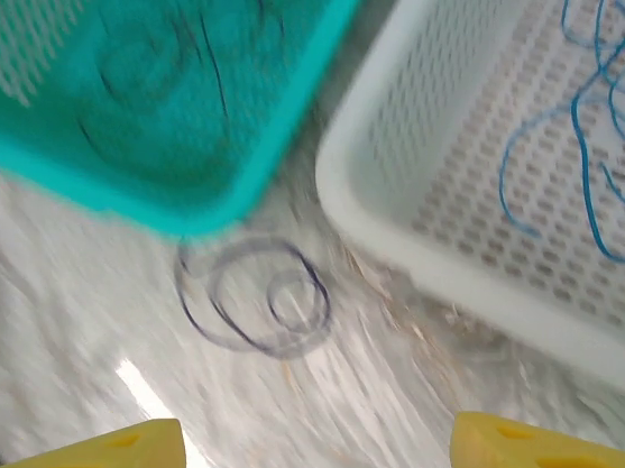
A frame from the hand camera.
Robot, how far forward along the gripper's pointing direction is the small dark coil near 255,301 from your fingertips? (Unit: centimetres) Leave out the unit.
18.5
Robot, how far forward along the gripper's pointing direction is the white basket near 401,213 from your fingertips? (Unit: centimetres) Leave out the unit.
19.9
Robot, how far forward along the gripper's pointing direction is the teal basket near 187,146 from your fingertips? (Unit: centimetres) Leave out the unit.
25.3
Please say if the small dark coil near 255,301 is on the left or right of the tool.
left
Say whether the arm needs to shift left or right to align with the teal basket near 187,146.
left
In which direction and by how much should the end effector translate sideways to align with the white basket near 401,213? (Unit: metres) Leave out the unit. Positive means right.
0.056
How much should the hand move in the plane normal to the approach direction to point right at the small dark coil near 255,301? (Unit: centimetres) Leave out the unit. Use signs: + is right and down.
[-3.8, 7.1]
